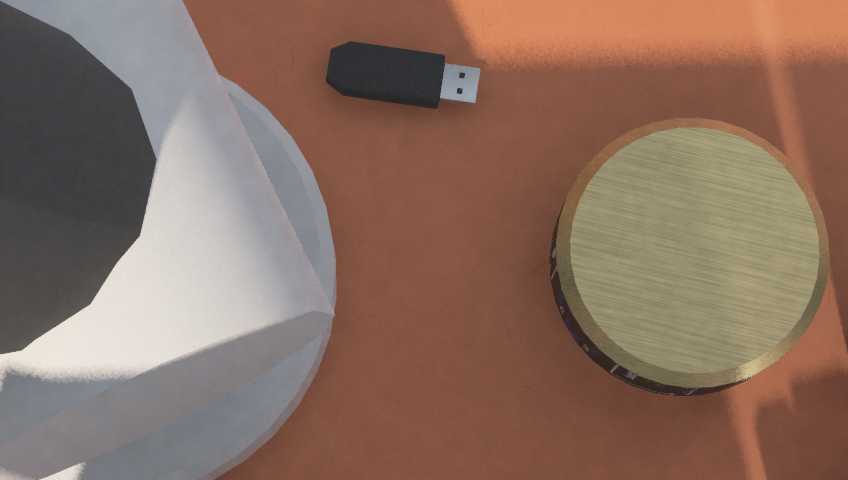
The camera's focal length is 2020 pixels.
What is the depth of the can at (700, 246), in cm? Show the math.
Real size ~ 8.7 cm
Edge pixels: (569, 329), (806, 181)
Apparent size = sqrt((806 - 569)**2 + (329 - 181)**2) = 279 px
Distance = focal length * real size / apparent size = 2020 * 8.7 / 279 = 63.0 cm
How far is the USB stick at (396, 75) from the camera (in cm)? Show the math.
Real size ~ 4.9 cm
Edge pixels: (328, 65), (477, 87)
Apparent size = sqrt((477 - 328)**2 + (87 - 65)**2) = 151 px
Distance = focal length * real size / apparent size = 2020 * 4.9 / 151 = 65.5 cm
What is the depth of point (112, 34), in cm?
48.4
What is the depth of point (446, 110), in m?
0.665
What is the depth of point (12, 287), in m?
0.414
